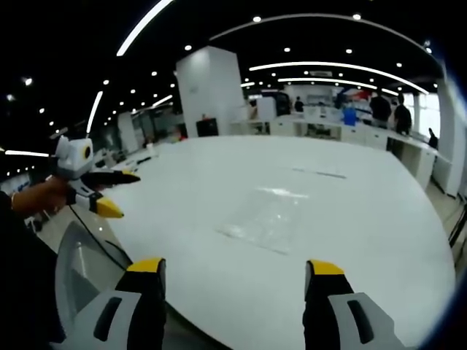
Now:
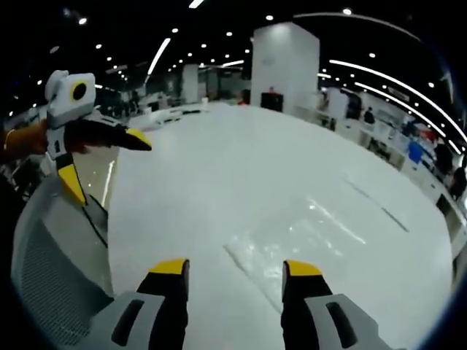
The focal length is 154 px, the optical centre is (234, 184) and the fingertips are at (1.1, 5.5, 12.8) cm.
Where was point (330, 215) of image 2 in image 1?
[285, 192]
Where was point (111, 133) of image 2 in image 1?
[112, 177]
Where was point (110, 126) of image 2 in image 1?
[110, 173]
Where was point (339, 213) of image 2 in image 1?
[291, 189]
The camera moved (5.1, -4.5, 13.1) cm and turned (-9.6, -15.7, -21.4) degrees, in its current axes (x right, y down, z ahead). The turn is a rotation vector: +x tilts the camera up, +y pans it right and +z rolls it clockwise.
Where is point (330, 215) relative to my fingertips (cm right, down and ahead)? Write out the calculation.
In image 1: (285, 192)
Lens distortion: too large to triangulate
Depth by eye ≈ 26.4 cm
Right of the camera ≈ 19.5 cm
Down from the camera ≈ 6.2 cm
From the fingertips = (right, down, depth) - fingertips = (19.5, 6.2, 26.4) - (1.1, 5.5, 12.8) = (18.4, 0.7, 13.6) cm
Would closing now pinch that exact spot? no
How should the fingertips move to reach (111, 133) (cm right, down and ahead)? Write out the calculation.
In image 1: (112, 177)
Lens distortion: too large to triangulate
Depth by eye ≈ 17.3 cm
Right of the camera ≈ -19.3 cm
Down from the camera ≈ -8.1 cm
From the fingertips = (right, down, depth) - fingertips = (-19.3, -8.1, 17.3) - (1.1, 5.5, 12.8) = (-20.4, -13.6, 4.5) cm
Would closing now pinch that exact spot? no
